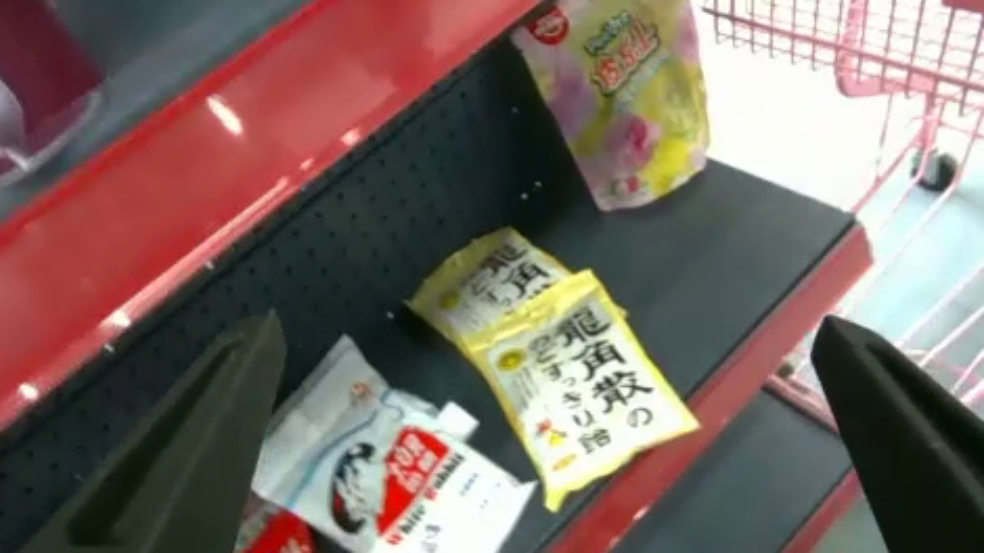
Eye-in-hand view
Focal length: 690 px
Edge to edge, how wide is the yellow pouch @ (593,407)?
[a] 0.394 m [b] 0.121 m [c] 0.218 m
b

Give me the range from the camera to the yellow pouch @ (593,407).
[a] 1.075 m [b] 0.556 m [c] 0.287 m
b

